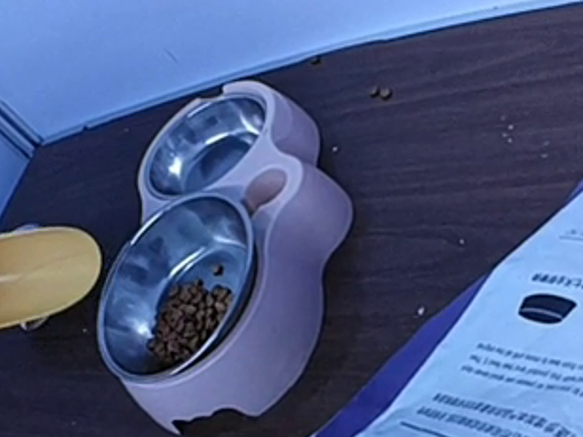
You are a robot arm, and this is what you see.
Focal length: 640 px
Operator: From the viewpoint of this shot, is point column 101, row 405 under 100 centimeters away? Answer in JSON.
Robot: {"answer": true}
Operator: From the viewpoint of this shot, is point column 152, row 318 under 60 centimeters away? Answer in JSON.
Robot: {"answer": true}
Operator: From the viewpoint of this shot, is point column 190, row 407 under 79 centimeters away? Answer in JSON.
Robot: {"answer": true}
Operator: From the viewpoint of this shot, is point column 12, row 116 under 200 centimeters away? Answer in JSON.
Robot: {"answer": true}
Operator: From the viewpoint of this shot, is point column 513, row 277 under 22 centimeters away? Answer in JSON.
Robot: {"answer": true}
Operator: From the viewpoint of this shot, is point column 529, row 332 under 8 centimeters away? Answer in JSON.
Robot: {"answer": false}
